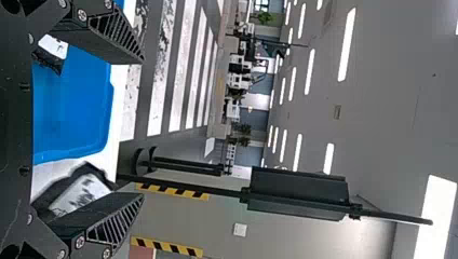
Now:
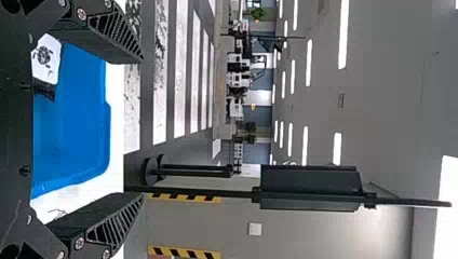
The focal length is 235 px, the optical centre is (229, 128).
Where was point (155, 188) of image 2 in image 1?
[145, 179]
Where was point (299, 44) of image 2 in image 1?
[302, 53]
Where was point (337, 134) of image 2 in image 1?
[330, 144]
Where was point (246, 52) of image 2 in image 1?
[249, 54]
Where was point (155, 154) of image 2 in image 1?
[148, 146]
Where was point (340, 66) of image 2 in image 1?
[340, 78]
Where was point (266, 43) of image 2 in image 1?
[269, 48]
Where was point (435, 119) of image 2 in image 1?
[426, 139]
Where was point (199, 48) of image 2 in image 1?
[202, 45]
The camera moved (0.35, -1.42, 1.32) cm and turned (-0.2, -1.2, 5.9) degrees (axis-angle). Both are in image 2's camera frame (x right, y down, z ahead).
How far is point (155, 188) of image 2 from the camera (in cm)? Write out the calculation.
Match in image 1: (145, 179)
Lens distortion: small
Corrected for the turn = (145, 179) rotated by (0.2, 1.2, -5.9) degrees = (156, 186)
Shift in y = 186 - 188 = -2 px, too small to triangulate
Estimated depth ≈ 170.3 cm
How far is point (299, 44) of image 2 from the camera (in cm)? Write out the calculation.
Match in image 1: (302, 53)
Lens distortion: small
Corrected for the turn = (302, 53) rotated by (0.2, 1.2, -5.9) degrees = (299, 44)
Shift in x = 299 - 299 = 0 px, too small to triangulate
Estimated depth ≈ 785.5 cm
